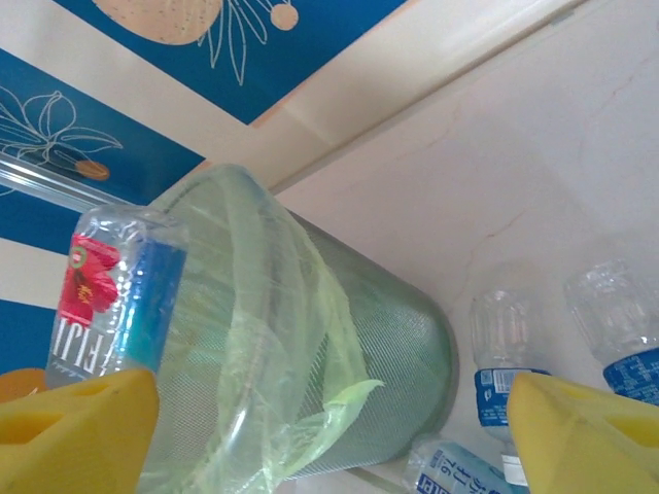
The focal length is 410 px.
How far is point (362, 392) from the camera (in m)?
0.277
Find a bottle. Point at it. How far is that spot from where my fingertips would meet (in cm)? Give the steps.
Where the fingertips would meet: at (333, 391), depth ≈ 9.4 cm
Bottle: at (127, 254), depth ≈ 22.3 cm
Forward = object depth − fingertip depth = 22.3 − 9.4 = 12.9 cm
Right of the fingertips ≈ -11.2 cm
Down from the fingertips ≈ -2.9 cm
Straight-line distance = √(forward² + right² + down²) = √(12.9² + (-11.2)² + (-2.9)²) = 17.3 cm
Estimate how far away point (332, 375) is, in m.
0.263
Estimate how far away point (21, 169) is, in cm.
74.7
